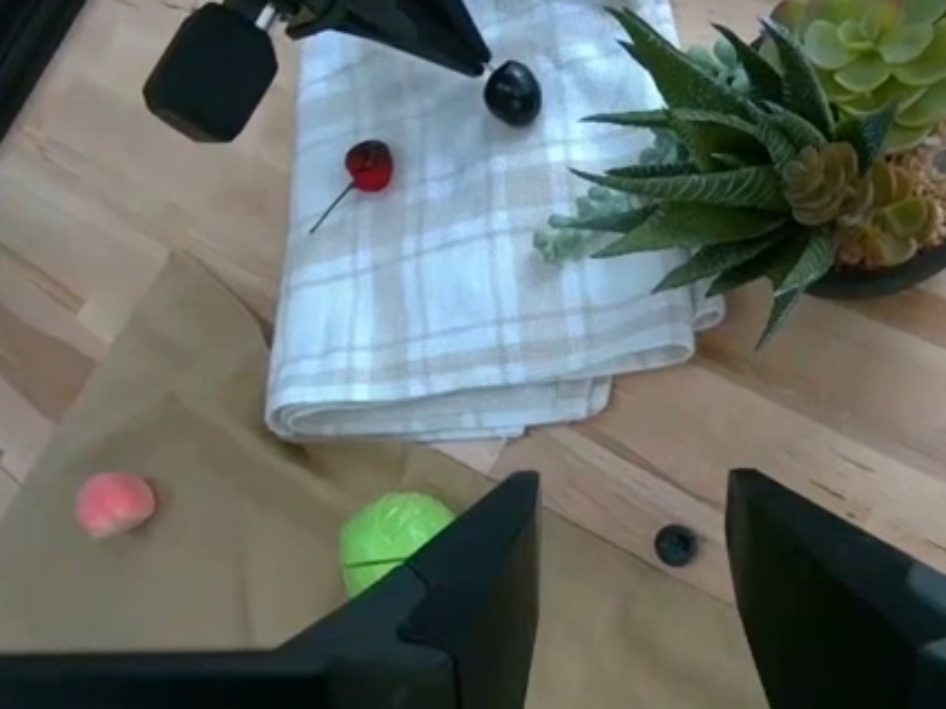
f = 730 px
(1) If a box is put right beside the potted succulent on its left-hand side in the picture, is it horizontally closer to the small dark ball near (512, 88) than the potted succulent is?
Solution: yes
(2) In a mirrored copy of the camera image, which side of the green ball near (398, 522) would the potted succulent appear on: right or left?
Solution: left
